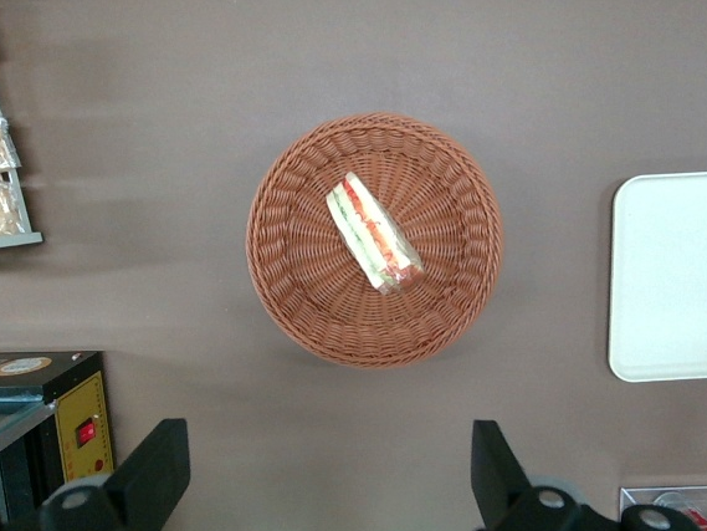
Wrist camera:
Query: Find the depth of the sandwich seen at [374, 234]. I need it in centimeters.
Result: Approximately 50.3 cm.
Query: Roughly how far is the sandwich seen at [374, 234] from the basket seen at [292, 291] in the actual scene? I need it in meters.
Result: Around 0.151 m.
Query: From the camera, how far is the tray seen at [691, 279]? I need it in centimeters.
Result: About 59.3 cm.
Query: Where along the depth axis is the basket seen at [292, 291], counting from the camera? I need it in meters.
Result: Roughly 0.600 m from the viewpoint.
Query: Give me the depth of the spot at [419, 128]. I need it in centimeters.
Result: I'd estimate 52.8 cm.
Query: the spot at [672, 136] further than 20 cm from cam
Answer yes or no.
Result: yes
